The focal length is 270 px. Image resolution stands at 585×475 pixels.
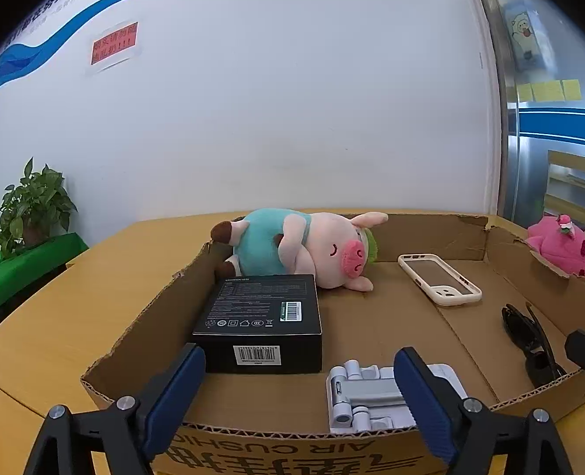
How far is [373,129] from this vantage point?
30.44 inches

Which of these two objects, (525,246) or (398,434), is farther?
(525,246)

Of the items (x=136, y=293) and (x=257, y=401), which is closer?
(x=257, y=401)

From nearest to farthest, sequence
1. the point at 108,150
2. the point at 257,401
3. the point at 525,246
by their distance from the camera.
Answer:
the point at 257,401, the point at 525,246, the point at 108,150

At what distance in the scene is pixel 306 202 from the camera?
852 mm

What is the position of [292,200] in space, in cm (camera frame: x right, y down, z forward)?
(0.0, -11.8, 85.0)

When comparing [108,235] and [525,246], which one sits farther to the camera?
[108,235]

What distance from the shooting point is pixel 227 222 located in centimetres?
29.0

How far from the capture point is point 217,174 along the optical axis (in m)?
0.82

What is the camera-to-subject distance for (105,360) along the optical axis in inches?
4.24

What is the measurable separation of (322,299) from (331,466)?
22.4 centimetres

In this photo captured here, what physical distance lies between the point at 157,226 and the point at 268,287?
63.6 cm

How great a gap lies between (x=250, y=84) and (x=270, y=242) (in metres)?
0.66

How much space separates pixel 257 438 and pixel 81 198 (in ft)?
3.81

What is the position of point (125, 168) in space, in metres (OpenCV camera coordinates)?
(-0.591, -0.265, 0.811)

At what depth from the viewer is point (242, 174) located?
82.5 cm

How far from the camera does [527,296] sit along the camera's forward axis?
0.27 m

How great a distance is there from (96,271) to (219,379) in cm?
42.5

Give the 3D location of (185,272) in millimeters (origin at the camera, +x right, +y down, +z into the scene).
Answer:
(-91, 28, 215)

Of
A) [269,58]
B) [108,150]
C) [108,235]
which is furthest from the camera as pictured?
[108,235]

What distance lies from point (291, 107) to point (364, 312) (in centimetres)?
68.7

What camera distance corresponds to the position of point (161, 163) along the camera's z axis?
2.660 ft

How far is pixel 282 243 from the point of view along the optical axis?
29.2 centimetres
